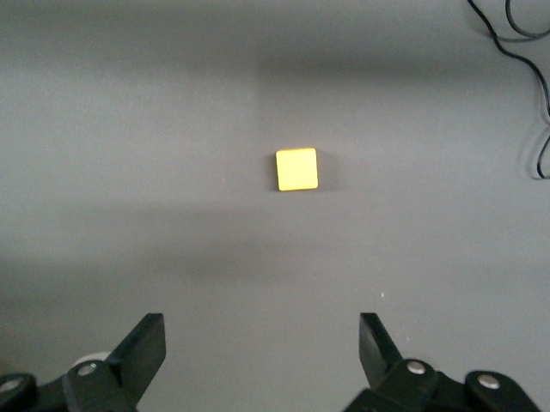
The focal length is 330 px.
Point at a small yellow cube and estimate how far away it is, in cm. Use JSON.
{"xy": [296, 163], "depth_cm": 42.5}
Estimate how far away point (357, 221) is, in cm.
48.6
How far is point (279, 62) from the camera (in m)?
0.446
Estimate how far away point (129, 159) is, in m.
0.485
